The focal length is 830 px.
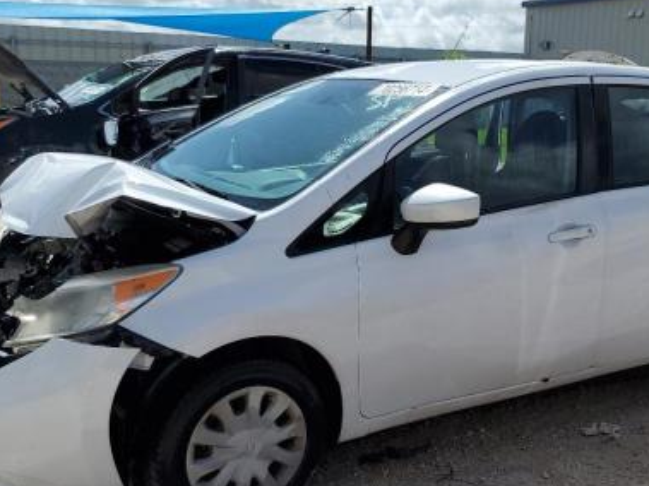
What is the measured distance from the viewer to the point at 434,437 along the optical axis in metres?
3.87

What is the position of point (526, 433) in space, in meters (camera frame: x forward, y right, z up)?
(3.94, 0.98, -0.92)

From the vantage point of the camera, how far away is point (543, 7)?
25.9m

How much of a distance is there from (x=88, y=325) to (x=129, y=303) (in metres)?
0.15

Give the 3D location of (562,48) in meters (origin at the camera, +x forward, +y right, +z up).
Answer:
(25.32, 7.26, 5.91)

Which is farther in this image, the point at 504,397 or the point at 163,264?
the point at 504,397

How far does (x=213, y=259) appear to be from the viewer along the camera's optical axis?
288 cm

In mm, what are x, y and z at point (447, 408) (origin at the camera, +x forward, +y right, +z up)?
(3433, 517, -693)

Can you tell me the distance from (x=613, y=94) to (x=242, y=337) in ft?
6.98

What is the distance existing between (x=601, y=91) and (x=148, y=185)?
6.90 feet

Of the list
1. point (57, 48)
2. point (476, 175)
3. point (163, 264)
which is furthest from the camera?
point (57, 48)

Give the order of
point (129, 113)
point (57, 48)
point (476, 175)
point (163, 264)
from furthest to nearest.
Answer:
point (57, 48) > point (129, 113) > point (476, 175) > point (163, 264)

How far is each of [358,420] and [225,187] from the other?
1.07 m

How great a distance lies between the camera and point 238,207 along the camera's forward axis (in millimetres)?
3059

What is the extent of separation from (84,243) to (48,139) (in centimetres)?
425

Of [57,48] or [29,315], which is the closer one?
[29,315]

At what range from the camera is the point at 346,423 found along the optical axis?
3.19 meters

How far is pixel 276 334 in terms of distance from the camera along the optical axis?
9.56 ft

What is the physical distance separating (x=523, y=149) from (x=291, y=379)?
1.43 meters

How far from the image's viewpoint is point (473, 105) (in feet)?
11.2

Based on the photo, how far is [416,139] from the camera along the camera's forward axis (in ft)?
10.7

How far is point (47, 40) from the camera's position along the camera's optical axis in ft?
73.7
